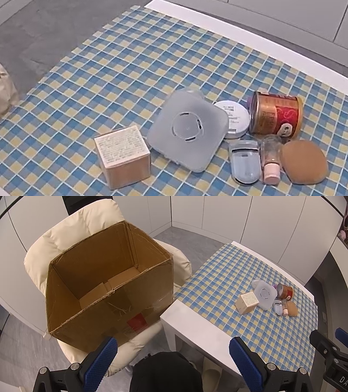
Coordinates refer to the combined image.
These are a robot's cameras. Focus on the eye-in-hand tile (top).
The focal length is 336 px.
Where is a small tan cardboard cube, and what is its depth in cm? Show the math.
Location: (122, 153)
Endpoints: (115, 131), (133, 183)
Size in the image = √((133 − 115)² + (183 − 131)²) = 55 px
Physical size ≈ 6.1 cm
Distance = focal length × physical size / size in the image = 336 × 6.1 / 55 = 37.3 cm
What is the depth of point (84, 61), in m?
0.509
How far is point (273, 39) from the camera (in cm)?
124.6
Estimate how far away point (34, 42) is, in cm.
126.4
